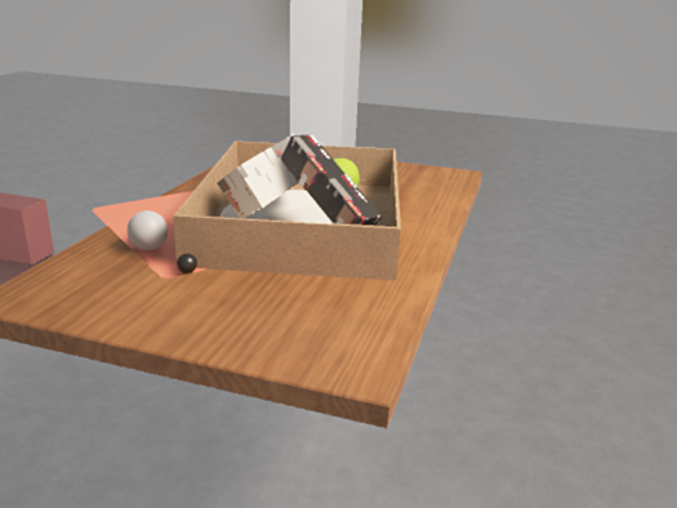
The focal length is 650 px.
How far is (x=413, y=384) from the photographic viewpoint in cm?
181.7

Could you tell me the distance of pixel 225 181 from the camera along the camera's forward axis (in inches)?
38.95

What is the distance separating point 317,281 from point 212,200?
0.284m

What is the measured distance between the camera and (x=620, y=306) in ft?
7.552

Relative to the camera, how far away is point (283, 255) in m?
0.866

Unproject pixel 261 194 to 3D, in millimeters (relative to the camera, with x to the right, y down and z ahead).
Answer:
(-116, -90, 966)

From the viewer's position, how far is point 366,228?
0.843 meters

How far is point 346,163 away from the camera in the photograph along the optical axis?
44.25 inches

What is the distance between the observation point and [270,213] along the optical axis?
1066 mm

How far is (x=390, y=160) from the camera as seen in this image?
1210mm

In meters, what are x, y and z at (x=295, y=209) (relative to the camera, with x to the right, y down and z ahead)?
(-0.072, -0.075, 1.088)

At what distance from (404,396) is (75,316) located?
1.170m

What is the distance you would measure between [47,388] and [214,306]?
1180 millimetres

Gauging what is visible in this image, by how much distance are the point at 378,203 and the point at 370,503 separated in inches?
27.08

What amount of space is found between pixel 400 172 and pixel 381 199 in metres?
0.189

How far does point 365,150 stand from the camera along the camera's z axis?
1.205 meters

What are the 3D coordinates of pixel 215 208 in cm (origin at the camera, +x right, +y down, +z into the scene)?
(-20.4, -7.6, 107.3)

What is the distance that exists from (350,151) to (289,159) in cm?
25.1
